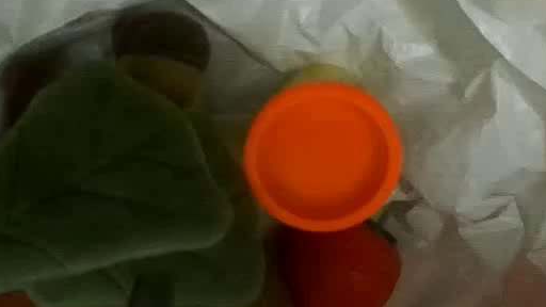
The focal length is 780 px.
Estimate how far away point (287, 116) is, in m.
0.251
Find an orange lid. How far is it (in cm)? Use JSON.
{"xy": [322, 157], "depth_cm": 25.7}
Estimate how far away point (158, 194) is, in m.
0.211
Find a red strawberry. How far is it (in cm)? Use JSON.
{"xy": [339, 284], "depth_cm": 29.5}
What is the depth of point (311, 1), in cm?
27.9
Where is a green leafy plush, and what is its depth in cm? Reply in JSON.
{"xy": [86, 179], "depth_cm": 21.0}
